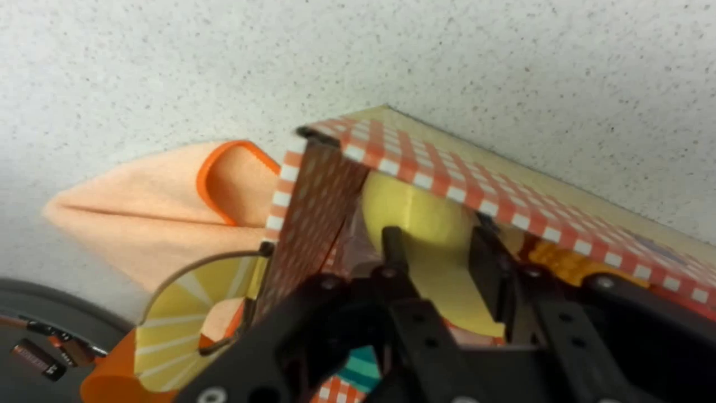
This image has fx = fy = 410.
Question: How far apart are the yellow plush fruit at column 413, row 210 and the spot at pixel column 585, row 217 in real space, point to point? Answer in a sentence.
Answer: The yellow plush fruit at column 413, row 210 and the spot at pixel column 585, row 217 sit about 2.6 inches from each other.

Question: Estimate the real-world distance between the spot at pixel column 682, row 132 and the spot at pixel column 620, row 51. Answer in a sentence.
Answer: The distance from the spot at pixel column 682, row 132 to the spot at pixel column 620, row 51 is 2.2 inches.

Question: Distance between the spot at pixel column 92, row 354 and the spot at pixel column 218, row 373 please
Reply in plain English.
Answer: Straight-line distance, the spot at pixel column 92, row 354 to the spot at pixel column 218, row 373: 13.1 inches.

Question: Range to the yellow plush fruit at column 413, row 210? Answer in a sentence.
Answer: Along the camera's viewing axis, the yellow plush fruit at column 413, row 210 is 6.3 inches out.

Question: 20 inches — is the spot at pixel column 620, row 51 closer than that to the camera?
Answer: Yes.

Question: Tell which is farther away: the spot at pixel column 92, row 354 or the spot at pixel column 585, row 217. Answer in a sentence.
Answer: Seen from the camera, of the spot at pixel column 92, row 354 and the spot at pixel column 585, row 217 the further one is the spot at pixel column 92, row 354.

Question: From the camera's point of view, is the spot at pixel column 218, row 373 or the spot at pixel column 682, row 132 farther away? Answer in a sentence.
Answer: Between the spot at pixel column 218, row 373 and the spot at pixel column 682, row 132, the one that lies farther from the camera is the spot at pixel column 682, row 132.

